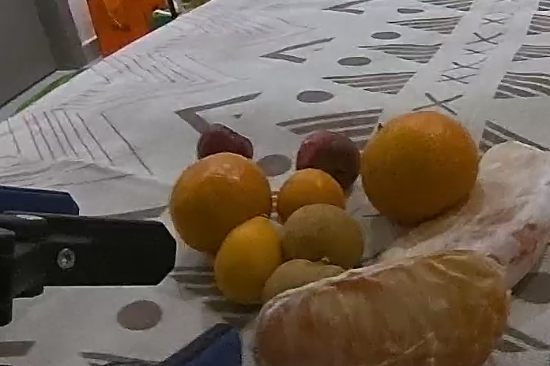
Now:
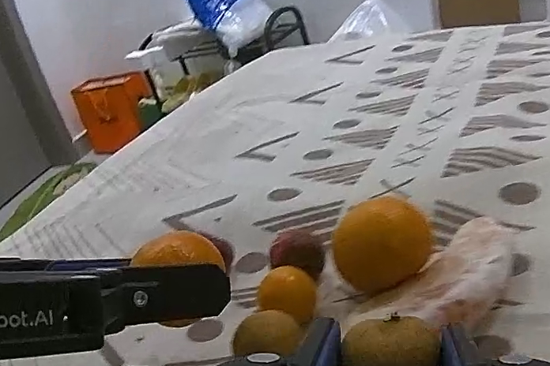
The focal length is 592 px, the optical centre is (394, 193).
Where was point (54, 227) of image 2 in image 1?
[55, 113]
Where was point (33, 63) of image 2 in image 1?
out of view
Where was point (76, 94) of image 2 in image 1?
out of view
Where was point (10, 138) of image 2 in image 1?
[19, 37]
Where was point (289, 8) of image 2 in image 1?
out of view
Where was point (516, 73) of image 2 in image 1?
out of view
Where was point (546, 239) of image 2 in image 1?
out of view
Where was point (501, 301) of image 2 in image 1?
out of view
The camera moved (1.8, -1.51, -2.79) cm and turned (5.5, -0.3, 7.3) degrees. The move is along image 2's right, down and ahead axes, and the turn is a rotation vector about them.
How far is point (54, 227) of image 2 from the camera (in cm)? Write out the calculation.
Same point in image 1: (55, 113)
Lens distortion: too large to triangulate
Depth ≈ 36.3 cm
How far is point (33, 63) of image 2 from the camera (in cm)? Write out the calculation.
Same point in image 1: out of view, so can't triangulate
Depth ≈ 228.4 cm
